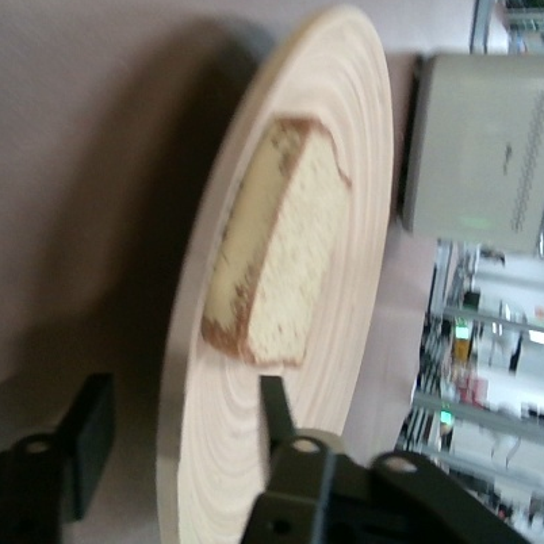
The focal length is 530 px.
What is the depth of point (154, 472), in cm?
23.8
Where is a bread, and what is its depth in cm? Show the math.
Pixel: (280, 246)
Endpoints: (243, 360), (317, 121)
Size in pixels = √((317 - 243)² + (360 - 121)²) = 250 px
Physical size ≈ 10.0 cm
Distance = focal length × physical size / size in pixels = 530 × 10.0 / 250 = 21.2 cm
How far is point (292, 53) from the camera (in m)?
0.185
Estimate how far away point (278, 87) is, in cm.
17.9
